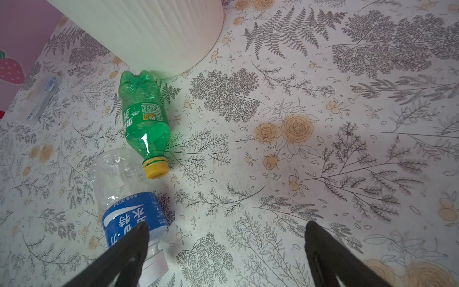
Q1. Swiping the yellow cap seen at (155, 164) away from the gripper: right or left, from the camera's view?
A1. left

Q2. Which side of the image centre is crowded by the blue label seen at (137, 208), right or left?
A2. left

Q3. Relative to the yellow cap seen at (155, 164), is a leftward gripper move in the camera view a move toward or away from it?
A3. toward

